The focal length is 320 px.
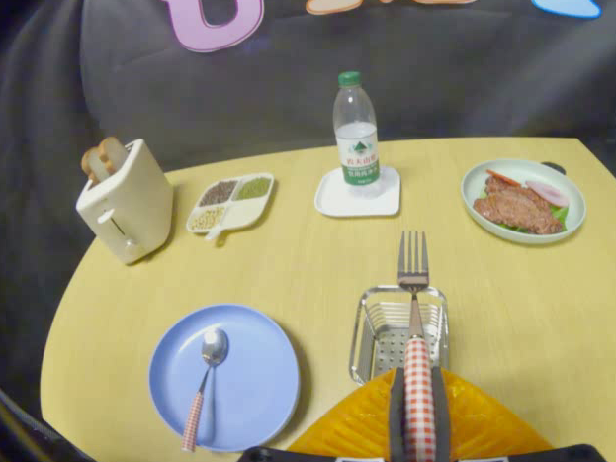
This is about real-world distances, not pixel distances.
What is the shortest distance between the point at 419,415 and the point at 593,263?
413mm

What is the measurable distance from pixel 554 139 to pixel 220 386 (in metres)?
0.833

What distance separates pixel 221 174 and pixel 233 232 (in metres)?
0.238

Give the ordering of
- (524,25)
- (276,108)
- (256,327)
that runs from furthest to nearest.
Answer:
(276,108) > (524,25) > (256,327)

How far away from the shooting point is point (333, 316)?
14.91 inches

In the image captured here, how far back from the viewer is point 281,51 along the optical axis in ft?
2.032

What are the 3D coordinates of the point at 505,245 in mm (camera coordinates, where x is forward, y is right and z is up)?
(384, 268, -22)

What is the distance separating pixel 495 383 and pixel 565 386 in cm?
8.0

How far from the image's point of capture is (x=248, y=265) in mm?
481

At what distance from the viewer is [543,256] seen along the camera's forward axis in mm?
351

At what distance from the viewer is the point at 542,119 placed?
554 millimetres

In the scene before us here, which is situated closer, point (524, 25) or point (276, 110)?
point (524, 25)

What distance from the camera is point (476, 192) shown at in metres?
0.462

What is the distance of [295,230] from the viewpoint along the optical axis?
1.688 ft

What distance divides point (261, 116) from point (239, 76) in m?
0.130

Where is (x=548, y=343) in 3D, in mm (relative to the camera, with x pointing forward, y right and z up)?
(263, 254, -147)

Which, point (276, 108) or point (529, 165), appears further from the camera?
point (276, 108)

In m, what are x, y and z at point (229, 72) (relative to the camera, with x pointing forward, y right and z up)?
(0.672, -0.220, 0.415)

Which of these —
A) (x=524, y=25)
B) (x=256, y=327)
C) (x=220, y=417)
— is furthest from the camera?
(x=524, y=25)

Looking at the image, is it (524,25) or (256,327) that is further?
(524,25)

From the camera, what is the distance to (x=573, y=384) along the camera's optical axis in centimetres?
21.6

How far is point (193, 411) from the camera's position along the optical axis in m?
0.286

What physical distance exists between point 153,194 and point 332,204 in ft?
1.123
